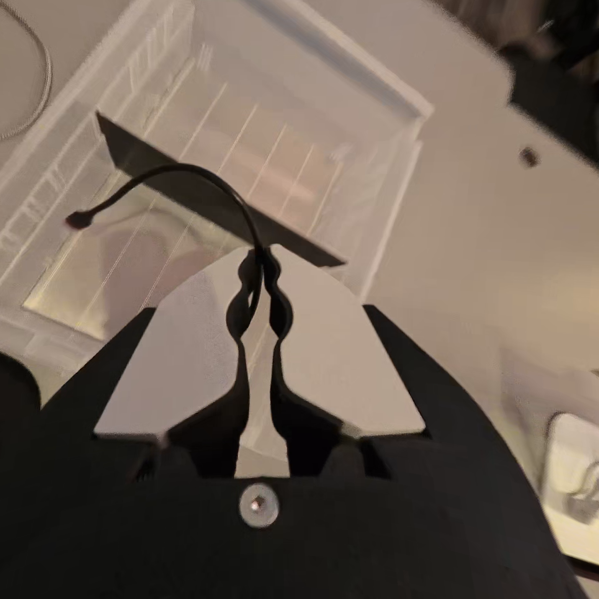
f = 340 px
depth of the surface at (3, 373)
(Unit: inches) around 8.3 in
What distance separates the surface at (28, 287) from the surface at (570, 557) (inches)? around 27.4 in
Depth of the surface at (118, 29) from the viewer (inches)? around 6.7 in
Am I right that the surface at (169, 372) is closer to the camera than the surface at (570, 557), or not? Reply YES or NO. YES
